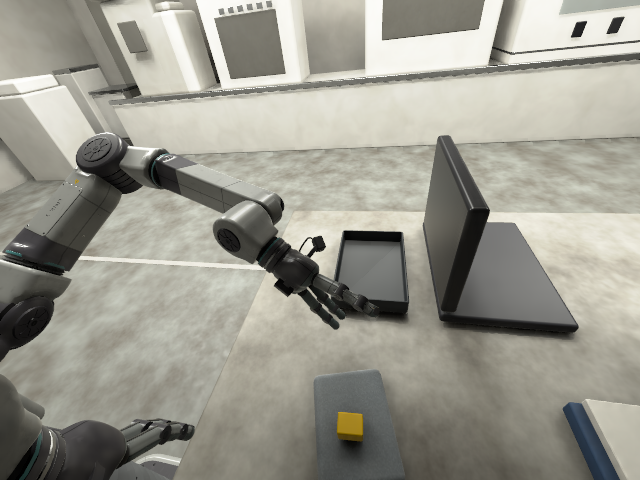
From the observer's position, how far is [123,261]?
8.196 ft

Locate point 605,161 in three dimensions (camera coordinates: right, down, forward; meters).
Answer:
(3.131, -0.861, 2.960)

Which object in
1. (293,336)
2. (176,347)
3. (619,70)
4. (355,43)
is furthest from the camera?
(355,43)

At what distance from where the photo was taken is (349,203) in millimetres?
2859

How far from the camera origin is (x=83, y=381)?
163.3cm

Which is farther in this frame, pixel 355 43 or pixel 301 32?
pixel 355 43

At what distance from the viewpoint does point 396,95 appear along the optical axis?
136.80 inches

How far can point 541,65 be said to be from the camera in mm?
3018

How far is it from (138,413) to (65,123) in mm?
4505

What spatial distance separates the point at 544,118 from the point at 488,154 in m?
0.80

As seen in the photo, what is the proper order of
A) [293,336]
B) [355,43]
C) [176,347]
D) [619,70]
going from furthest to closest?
[355,43] → [619,70] → [176,347] → [293,336]

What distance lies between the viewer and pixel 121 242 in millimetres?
2752

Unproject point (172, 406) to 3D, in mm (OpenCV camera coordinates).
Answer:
(-801, 904, 1466)

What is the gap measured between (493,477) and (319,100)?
396.1cm

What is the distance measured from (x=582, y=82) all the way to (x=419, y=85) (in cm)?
177.2

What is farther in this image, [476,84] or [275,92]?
[275,92]

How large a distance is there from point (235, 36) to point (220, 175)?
4.13 m

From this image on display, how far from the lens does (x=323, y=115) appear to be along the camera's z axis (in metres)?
3.79

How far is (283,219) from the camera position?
2759 millimetres

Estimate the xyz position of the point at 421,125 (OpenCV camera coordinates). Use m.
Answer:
(1.372, -1.548, 3.648)

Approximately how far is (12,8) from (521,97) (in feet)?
24.71

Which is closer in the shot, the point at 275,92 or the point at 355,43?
the point at 275,92

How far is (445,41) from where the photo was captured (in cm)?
324.1
